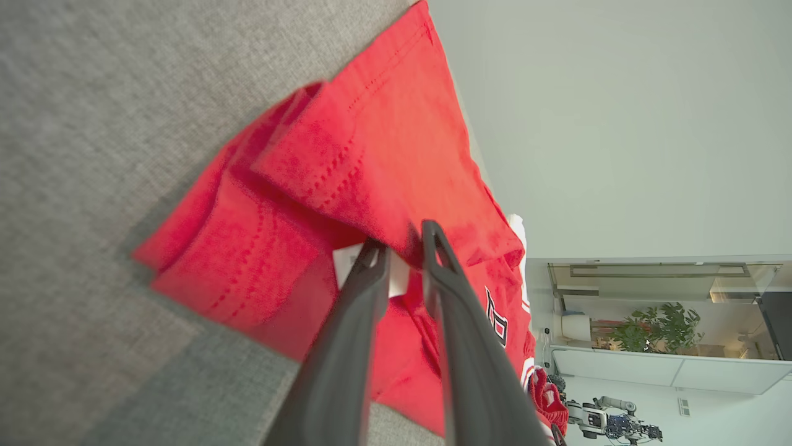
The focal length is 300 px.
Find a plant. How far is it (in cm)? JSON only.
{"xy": [653, 327], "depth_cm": 359.0}
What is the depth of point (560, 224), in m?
0.734
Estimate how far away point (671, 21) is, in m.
0.423
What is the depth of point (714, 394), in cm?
247.4
